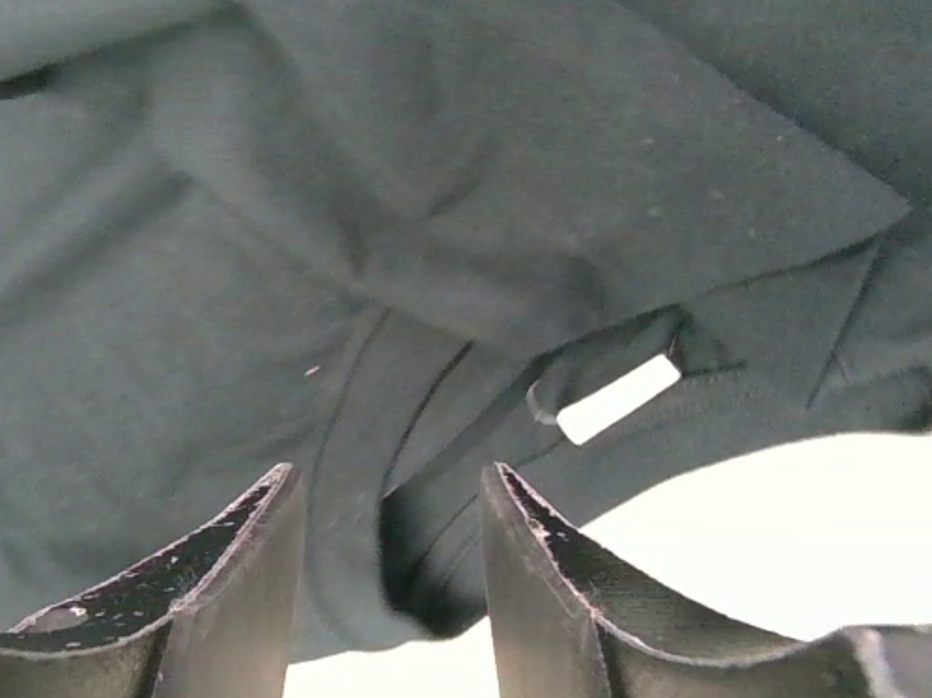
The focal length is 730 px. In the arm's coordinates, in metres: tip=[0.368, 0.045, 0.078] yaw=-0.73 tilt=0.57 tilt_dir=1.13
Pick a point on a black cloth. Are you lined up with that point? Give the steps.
Black cloth: at (430, 340)
Going straight down, the gripper lands at: (430, 393)
Gap right in the picture ≈ -0.001 m
Gap up in the picture ≈ 0.014 m
Picture right, in the arm's axes = (cos(yaw), sin(yaw)) = (cos(-0.73), sin(-0.73)) = (0.745, -0.667)
Picture up, in the arm's axes = (-sin(yaw), cos(yaw)) = (0.667, 0.745)
Move = gap right × picture right + gap up × picture up = -0.001 × (0.745, -0.667) + 0.014 × (0.667, 0.745) = (0.009, 0.011) m
Goal = tip + move = (0.368, 0.045) + (0.009, 0.011) = (0.377, 0.056) m
Distance to move = √(0.009² + 0.011²) = 0.014 m
Lined up (within 0.02 m)? 0.014 < 0.02, so yes
